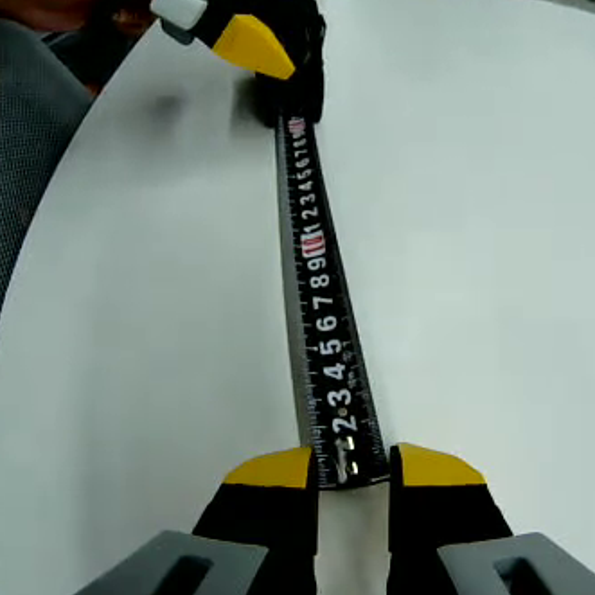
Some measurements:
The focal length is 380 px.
<question>Find the true width of the tape measure at (x=333, y=389). Give it in mm. No need to be exact. Number only.</question>
<answer>25</answer>
